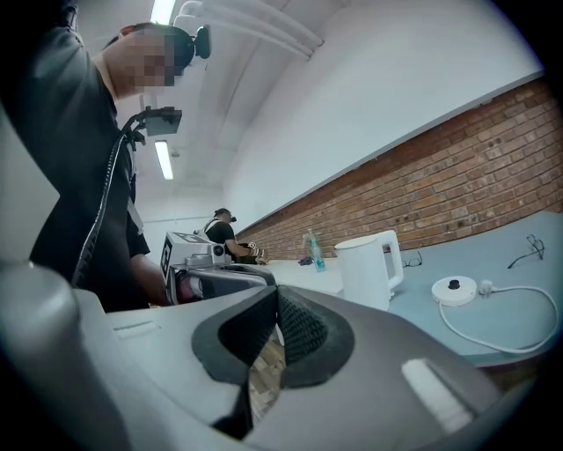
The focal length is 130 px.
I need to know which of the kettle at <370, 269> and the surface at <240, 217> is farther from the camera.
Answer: the surface at <240, 217>
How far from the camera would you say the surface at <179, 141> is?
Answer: 6.2 feet
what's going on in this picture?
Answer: it's a fisheye view past a gripper's dark textured jaws into a room with a brick and white wall, where two people in dark clothes stand by a long counter with a white kettle on it.
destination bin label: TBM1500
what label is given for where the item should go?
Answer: the label given is TBM1500.
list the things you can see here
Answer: gripper jaws, a white kettle, a round white base with a cord, glasses, a blue-green bottle, a counter, a brick wall, ceiling lights and two people.
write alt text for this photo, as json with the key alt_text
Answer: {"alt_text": "wide-angle view from a gripper of a white kettle and its corded base on a pale blue counter beside a brick wall, with two people nearby"}
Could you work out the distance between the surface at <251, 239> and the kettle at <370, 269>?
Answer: 8.7 feet
